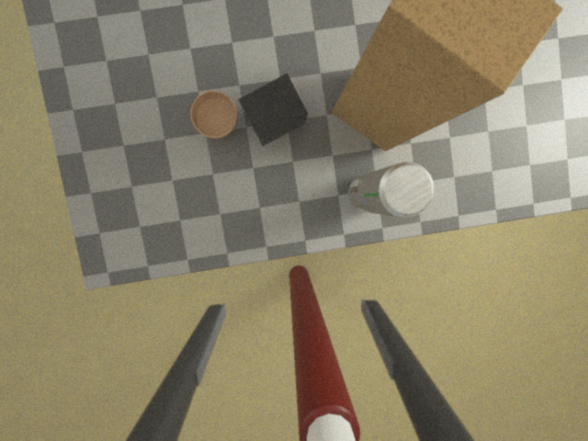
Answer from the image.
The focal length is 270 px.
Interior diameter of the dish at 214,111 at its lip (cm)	6
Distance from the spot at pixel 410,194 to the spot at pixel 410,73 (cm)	10
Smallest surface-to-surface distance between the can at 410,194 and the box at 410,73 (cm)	4
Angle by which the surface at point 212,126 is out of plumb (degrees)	90
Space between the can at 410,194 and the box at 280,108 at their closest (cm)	10
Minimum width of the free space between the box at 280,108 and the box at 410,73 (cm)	4
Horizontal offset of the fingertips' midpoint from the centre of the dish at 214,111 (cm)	19
